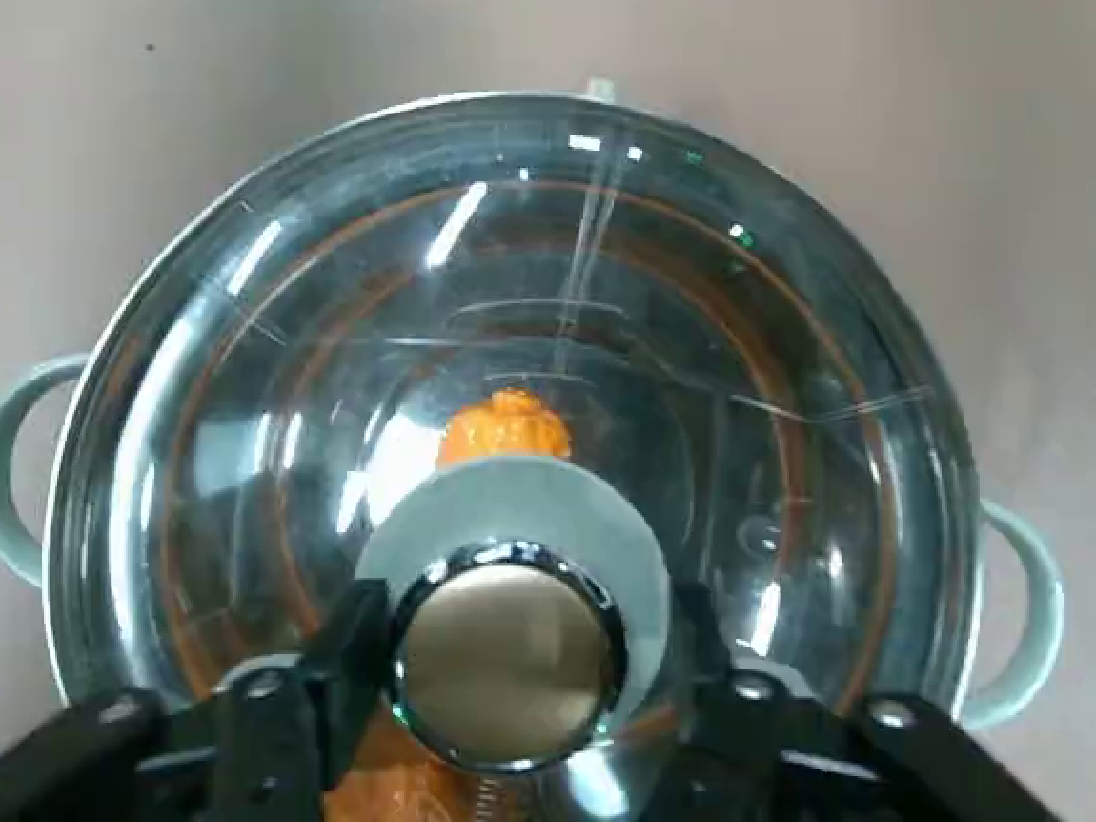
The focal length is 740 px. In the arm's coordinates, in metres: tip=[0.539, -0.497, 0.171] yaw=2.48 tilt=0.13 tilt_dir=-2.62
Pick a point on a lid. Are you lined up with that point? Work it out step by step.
Lid: pixel (582, 254)
Where the gripper would land: (532, 614)
Offset right in the picture ≈ 0.013 m
Offset up in the picture ≈ 0.085 m
Picture right, in the arm's axes = (cos(yaw), sin(yaw)) = (cos(2.48), sin(2.48)) = (-0.789, 0.614)
Picture up, in the arm's axes = (-sin(yaw), cos(yaw)) = (-0.614, -0.789)
Move = offset right × picture right + offset up × picture up = 0.013 × (-0.789, 0.614) + 0.085 × (-0.614, -0.789) = (-0.062, -0.059) m
Target = tip + move = (0.539, -0.497) + (-0.062, -0.059) = (0.477, -0.556) m
Distance to move = √((-0.062)² + (-0.059)²) = 0.086 m
Lined up (within 0.02 m)? 0.086 ≥ 0.02, so no
